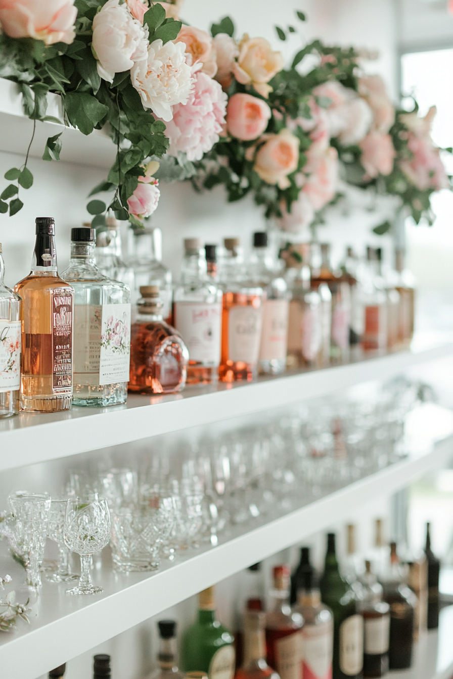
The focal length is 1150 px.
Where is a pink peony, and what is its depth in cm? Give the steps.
Pixel: (197, 119)
Edges: (184, 152), (214, 80)
Apparent size = √((214 − 184)² + (152 − 80)²) = 78 px
True size ≈ 12.4 cm
Distance from the camera = focal length × true size ÷ apparent size = 1150 × 12.4 ÷ 78 = 182.8 cm
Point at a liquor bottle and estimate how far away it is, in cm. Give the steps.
Pixel: (45, 328)
Edges: (44, 216), (47, 410)
Apparent size = √((47 − 44)² + (410 − 216)²) = 194 px
True size ≈ 27.1 cm
Distance from the camera = focal length × true size ÷ apparent size = 1150 × 27.1 ÷ 194 = 160.6 cm
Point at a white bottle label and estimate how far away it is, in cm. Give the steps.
Pixel: (115, 344)
Edges: (112, 384), (117, 304)
Apparent size = √((117 − 112)² + (384 − 304)²) = 80 px
True size ≈ 11.8 cm
Distance from the camera = focal length × true size ÷ apparent size = 1150 × 11.8 ÷ 80 = 169.6 cm
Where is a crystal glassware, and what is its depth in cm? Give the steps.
Pixel: (86, 536)
Edges: (84, 594), (89, 497)
Apparent size = √((89 − 84)² + (594 − 497)²) = 97 px
True size ≈ 14.2 cm
Distance from the camera = focal length × true size ÷ apparent size = 1150 × 14.2 ÷ 97 = 168.4 cm
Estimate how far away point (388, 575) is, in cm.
285.9
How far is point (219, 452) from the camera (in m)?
2.172
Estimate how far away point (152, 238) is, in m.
2.080
